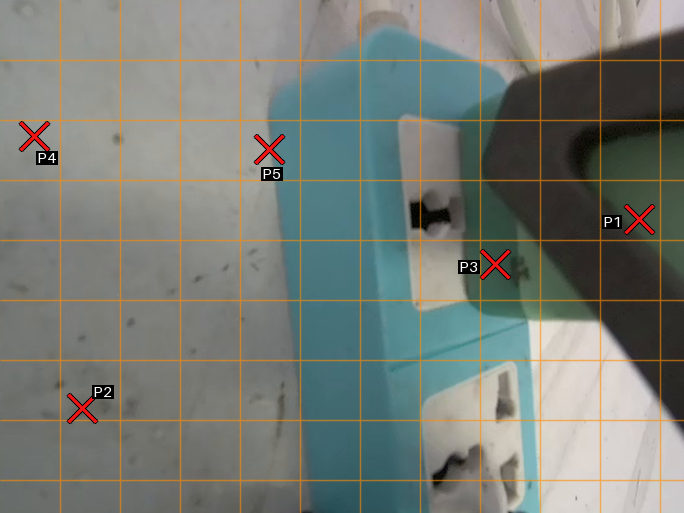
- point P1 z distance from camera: 0.058 m
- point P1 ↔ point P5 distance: 0.073 m
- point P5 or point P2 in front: point P2
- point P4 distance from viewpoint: 0.076 m
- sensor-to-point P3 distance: 0.080 m
